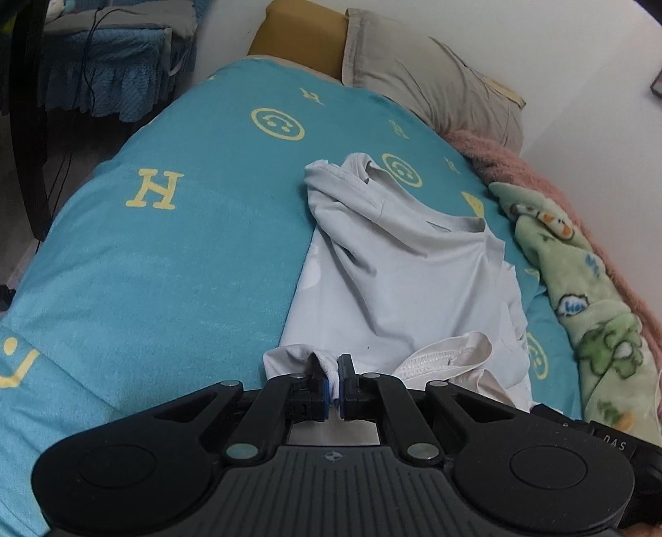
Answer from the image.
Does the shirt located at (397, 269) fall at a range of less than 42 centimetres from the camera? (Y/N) Y
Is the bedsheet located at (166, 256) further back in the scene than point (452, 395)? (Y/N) Y
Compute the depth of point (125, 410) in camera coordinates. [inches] 4.6 inches
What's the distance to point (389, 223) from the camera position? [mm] 258 millimetres
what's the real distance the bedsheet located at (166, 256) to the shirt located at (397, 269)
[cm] 17.4 centimetres
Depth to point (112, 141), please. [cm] 69.6 centimetres
